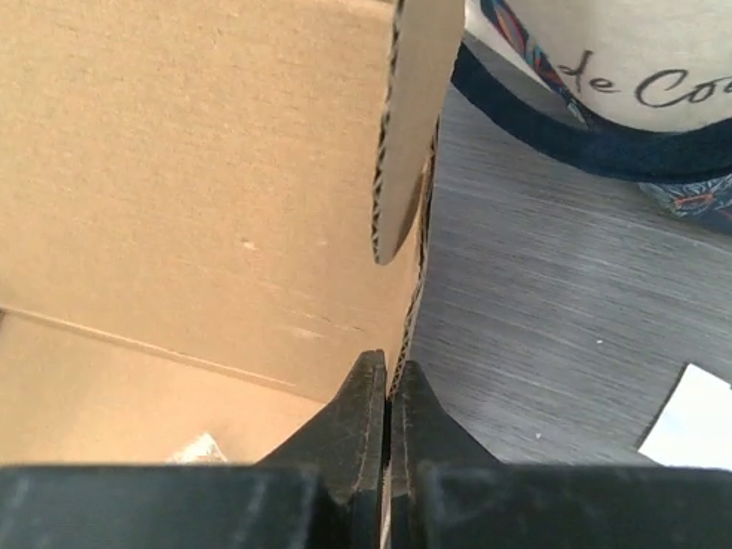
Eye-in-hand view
(1) Work out whether the point at (700,419) or the point at (573,199) is the more distant one.
Solution: the point at (573,199)
(2) Tell which is farther away: the point at (627,282) or the point at (695,80).
Solution: the point at (627,282)
(3) What's the distance from my viewpoint to the point at (95,379)?
Solution: 33.4 centimetres
